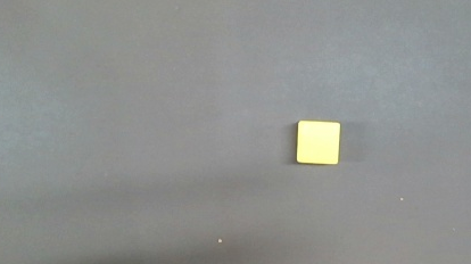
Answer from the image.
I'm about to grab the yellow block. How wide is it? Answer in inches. 2.0 inches.
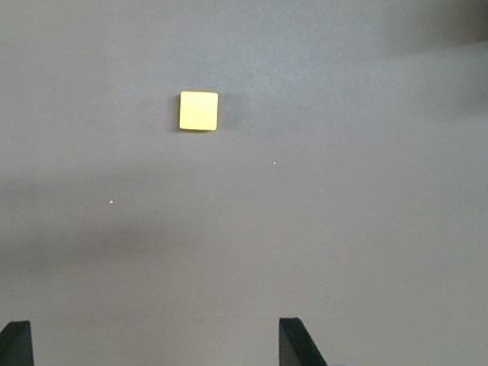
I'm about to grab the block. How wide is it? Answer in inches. 2.0 inches.
